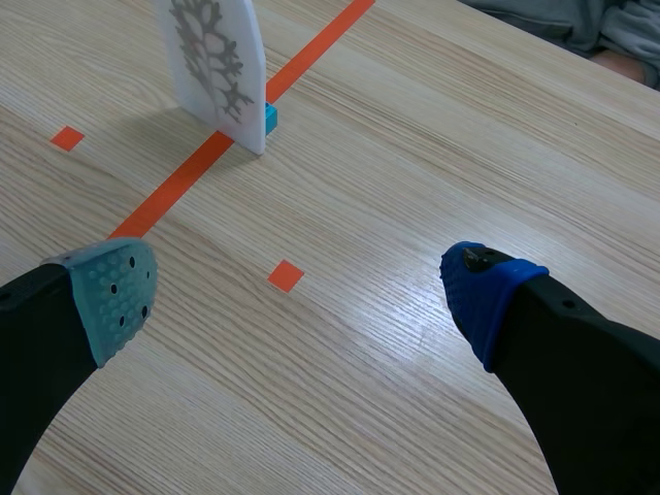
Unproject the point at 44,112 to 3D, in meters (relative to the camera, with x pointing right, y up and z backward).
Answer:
(-0.250, 0.114, -0.341)

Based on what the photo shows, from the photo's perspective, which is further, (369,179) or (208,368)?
(369,179)

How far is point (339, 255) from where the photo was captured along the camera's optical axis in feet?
1.02

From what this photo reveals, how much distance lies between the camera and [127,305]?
0.350 ft

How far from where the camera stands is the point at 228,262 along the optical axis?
29.9cm

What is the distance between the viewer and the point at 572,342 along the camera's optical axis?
74mm

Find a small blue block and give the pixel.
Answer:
(270, 117)

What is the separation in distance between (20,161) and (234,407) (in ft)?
0.86

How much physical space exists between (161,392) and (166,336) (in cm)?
3.6

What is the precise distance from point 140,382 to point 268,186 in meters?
0.17

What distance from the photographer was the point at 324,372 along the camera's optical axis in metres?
0.27

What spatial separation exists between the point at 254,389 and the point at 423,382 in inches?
4.48

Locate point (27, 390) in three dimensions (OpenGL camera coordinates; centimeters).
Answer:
(-6.1, -2.9, -7.8)

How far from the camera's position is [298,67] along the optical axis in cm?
39.4

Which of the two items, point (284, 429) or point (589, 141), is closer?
point (284, 429)

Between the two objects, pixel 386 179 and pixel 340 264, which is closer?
pixel 340 264

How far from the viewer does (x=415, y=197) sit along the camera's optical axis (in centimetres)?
34.2

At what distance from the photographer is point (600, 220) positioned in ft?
1.15
